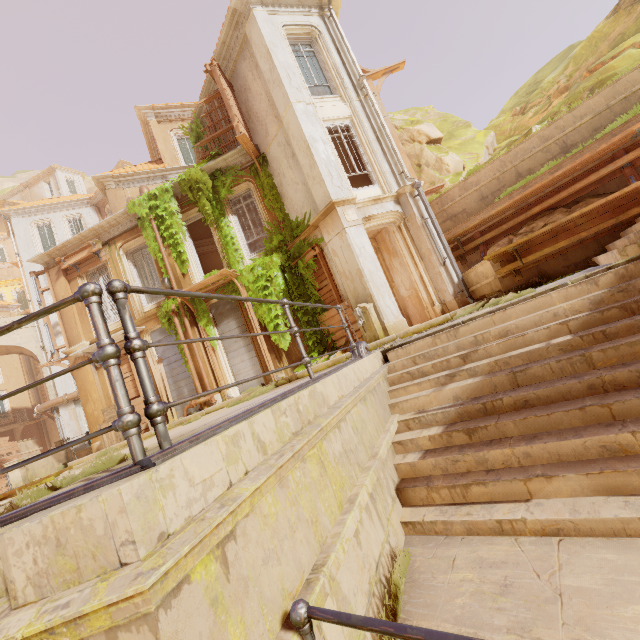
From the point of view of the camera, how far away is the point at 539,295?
4.96m

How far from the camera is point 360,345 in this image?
5.49 metres

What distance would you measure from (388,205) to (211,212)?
720 cm

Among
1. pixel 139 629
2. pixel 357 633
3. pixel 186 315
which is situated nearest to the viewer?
pixel 139 629

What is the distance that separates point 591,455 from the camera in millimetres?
2967

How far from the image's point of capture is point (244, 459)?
6.45 feet

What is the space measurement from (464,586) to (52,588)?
2.81m

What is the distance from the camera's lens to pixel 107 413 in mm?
12688

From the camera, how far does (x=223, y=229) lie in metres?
12.9

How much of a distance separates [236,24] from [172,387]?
14.1 m

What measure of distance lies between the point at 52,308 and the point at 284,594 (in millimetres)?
1960

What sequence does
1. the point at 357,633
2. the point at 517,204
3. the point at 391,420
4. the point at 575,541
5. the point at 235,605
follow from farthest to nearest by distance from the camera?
the point at 517,204, the point at 391,420, the point at 575,541, the point at 357,633, the point at 235,605

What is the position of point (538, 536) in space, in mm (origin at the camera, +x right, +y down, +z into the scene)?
(1912, 1895, 2801)

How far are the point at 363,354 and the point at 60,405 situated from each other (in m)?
27.8

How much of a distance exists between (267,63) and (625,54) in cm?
1627

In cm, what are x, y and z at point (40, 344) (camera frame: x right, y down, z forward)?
(-2144, 188, 2455)

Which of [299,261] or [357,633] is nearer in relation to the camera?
[357,633]

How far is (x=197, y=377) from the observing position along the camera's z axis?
1220 cm

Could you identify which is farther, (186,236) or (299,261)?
(186,236)

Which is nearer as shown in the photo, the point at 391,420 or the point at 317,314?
the point at 391,420

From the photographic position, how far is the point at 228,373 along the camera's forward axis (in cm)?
1280

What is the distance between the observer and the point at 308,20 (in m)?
12.0

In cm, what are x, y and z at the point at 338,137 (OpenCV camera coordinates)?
(77, -756, 1326)
